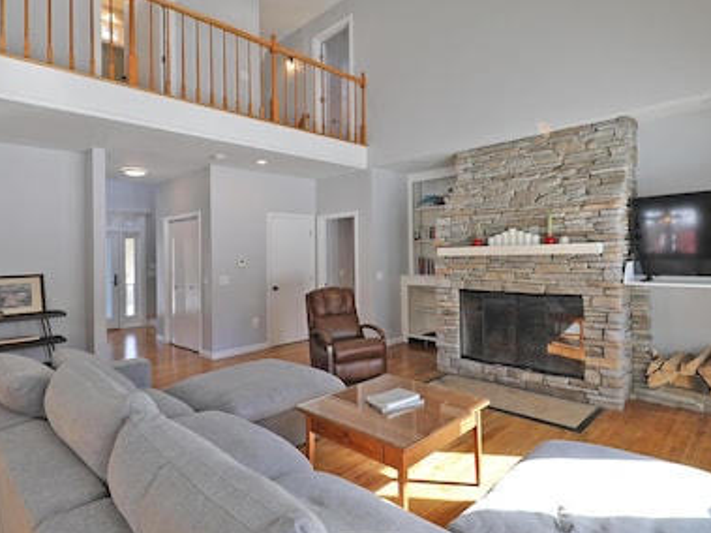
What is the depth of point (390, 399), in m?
2.557
